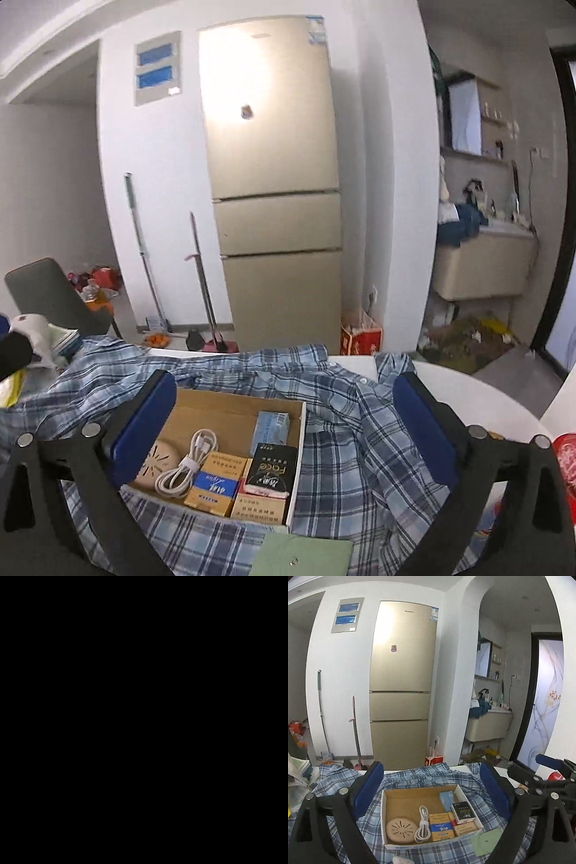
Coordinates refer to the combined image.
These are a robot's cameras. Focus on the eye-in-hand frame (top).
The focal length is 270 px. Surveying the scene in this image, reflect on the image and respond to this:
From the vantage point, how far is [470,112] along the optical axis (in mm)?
1244

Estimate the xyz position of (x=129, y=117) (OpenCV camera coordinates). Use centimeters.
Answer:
(-99.1, -109.0, 126.2)

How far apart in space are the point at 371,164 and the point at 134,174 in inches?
56.64

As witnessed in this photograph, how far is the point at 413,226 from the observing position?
115.5 centimetres

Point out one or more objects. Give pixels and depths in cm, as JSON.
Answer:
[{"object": "white worktop", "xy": [482, 399], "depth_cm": 34.4}]

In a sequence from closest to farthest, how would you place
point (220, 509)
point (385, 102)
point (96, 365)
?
point (220, 509)
point (96, 365)
point (385, 102)

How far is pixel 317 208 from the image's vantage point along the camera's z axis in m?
1.059

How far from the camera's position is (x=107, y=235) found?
9.506ft

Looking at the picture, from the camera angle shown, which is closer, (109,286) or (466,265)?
(466,265)

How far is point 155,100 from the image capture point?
122.9 centimetres

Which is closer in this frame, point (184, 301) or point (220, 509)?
point (220, 509)

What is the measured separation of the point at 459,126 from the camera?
1352 mm

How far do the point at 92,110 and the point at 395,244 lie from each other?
375.2 centimetres

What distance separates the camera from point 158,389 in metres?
0.091

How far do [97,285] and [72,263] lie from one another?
1.473 ft

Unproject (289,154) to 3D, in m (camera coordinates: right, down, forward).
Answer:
(0.010, -0.518, 0.967)

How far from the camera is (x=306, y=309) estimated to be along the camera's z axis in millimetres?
1247

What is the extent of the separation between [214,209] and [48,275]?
769mm
